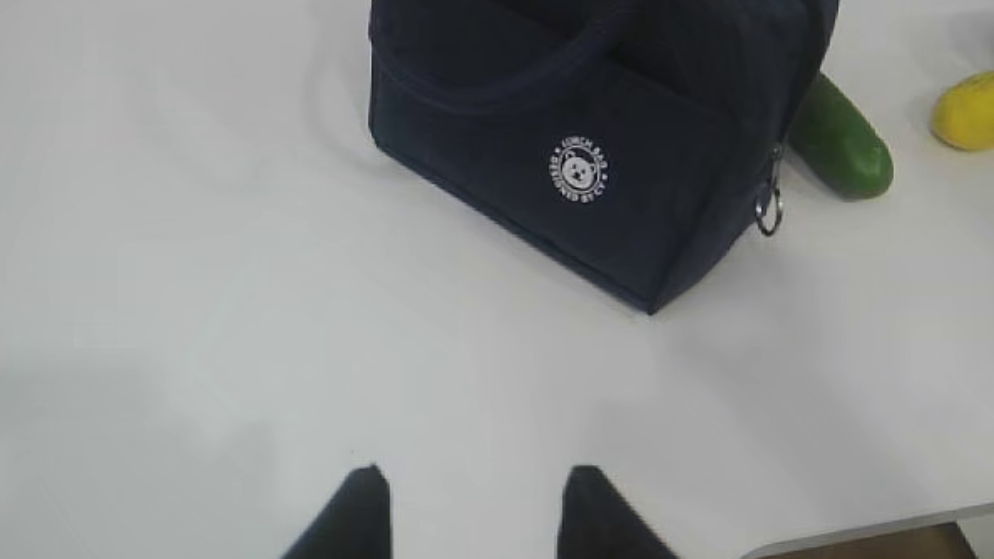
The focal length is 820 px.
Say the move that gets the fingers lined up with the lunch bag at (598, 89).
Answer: Roughly 58 millimeters to the right and 35 millimeters up.
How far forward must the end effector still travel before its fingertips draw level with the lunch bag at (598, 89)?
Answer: Close to 286 millimeters.
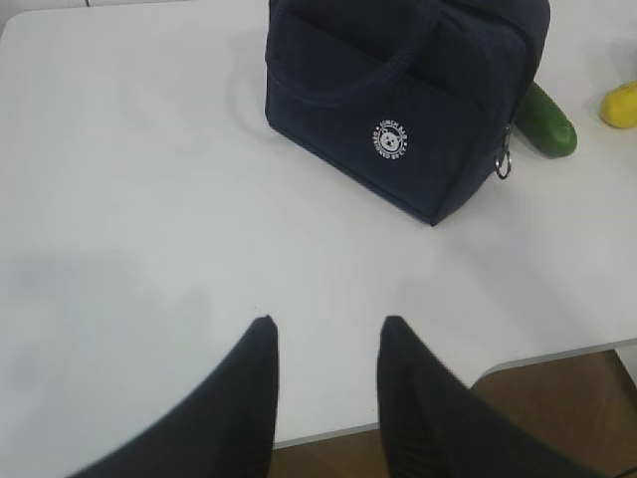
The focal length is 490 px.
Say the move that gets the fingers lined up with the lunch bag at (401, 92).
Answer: Roughly 58 millimeters to the right and 35 millimeters up.
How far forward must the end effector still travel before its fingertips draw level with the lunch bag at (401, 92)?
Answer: Close to 286 millimeters.
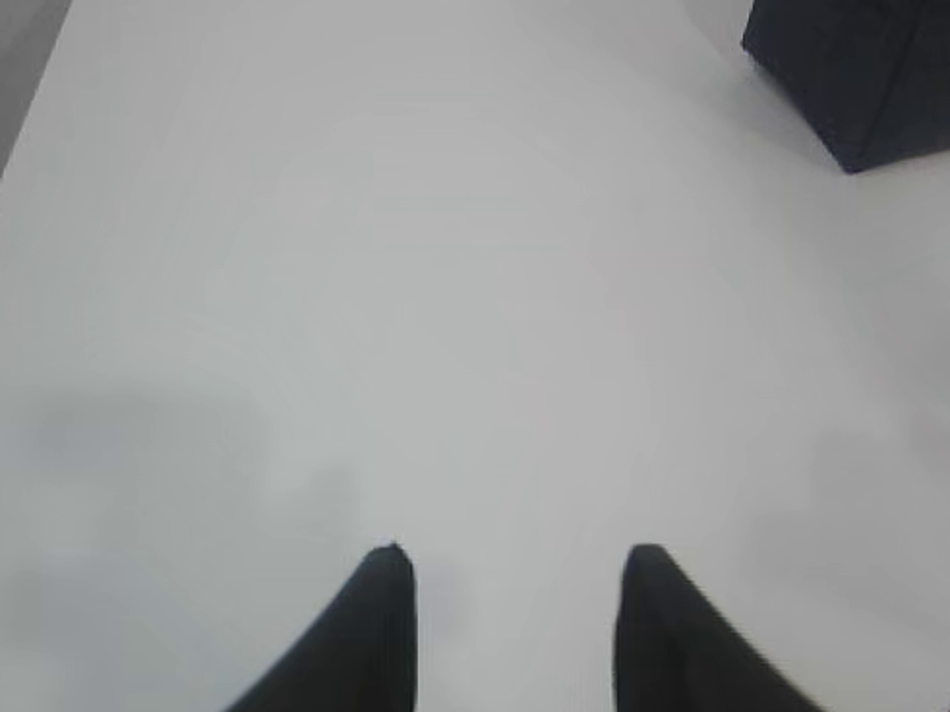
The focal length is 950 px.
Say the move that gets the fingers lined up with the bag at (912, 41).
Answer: Roughly 194 millimeters to the right and 55 millimeters up.
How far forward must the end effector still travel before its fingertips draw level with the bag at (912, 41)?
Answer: Close to 388 millimeters.
